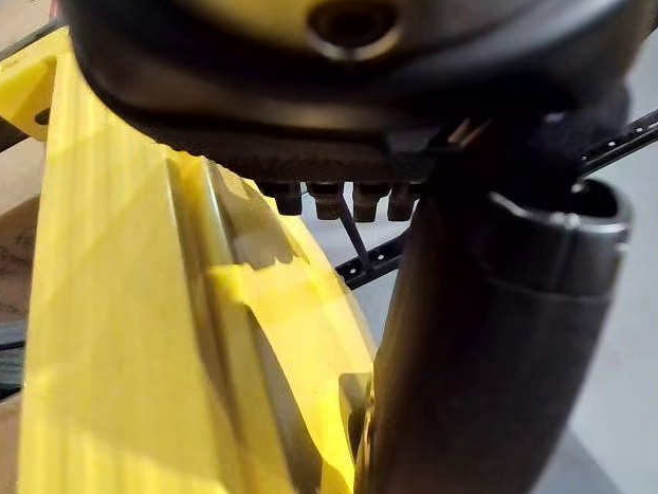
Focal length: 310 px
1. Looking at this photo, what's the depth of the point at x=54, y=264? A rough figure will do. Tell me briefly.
About 8 centimetres.
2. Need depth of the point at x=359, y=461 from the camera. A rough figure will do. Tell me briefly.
Approximately 11 centimetres.
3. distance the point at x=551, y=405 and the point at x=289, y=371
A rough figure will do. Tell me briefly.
I'd say 7 centimetres.
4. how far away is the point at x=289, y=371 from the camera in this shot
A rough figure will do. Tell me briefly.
I'd estimate 9 centimetres.
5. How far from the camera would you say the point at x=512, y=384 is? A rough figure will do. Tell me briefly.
It's roughly 5 centimetres from the lens.
